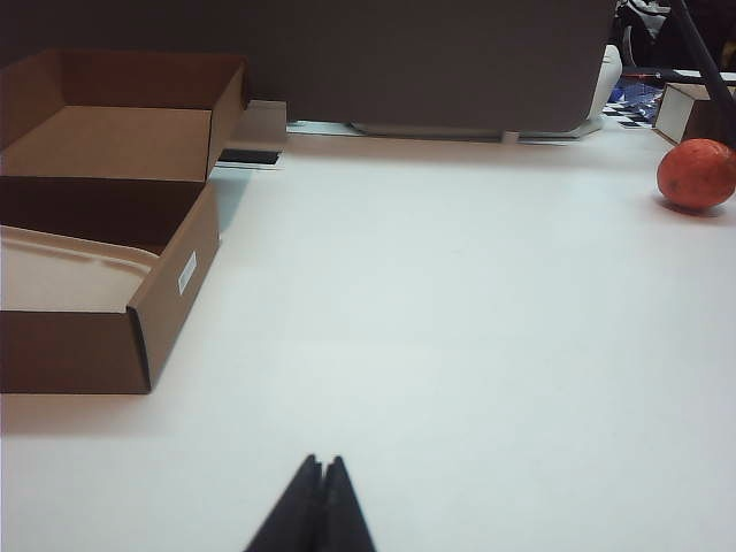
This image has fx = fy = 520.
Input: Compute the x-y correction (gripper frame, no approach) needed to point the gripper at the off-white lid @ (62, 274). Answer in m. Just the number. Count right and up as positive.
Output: [-0.216, -0.112]
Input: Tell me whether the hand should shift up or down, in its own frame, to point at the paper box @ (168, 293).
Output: down
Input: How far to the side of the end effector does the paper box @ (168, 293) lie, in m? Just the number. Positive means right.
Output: -0.126
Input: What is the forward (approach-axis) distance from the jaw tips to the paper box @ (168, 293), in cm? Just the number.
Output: 21.2
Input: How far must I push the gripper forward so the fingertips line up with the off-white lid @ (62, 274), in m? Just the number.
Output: 0.249
